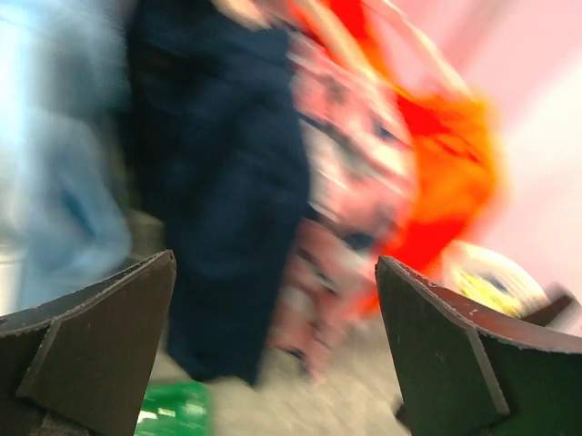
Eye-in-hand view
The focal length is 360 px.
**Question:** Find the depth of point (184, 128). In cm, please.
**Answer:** 36.5 cm or so.

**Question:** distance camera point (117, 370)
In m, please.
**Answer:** 0.100 m, roughly.

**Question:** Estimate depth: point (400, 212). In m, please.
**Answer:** 0.332 m.

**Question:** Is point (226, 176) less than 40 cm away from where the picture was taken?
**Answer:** yes

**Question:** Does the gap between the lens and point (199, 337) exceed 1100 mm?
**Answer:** no

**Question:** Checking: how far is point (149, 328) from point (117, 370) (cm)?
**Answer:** It's about 2.2 cm.

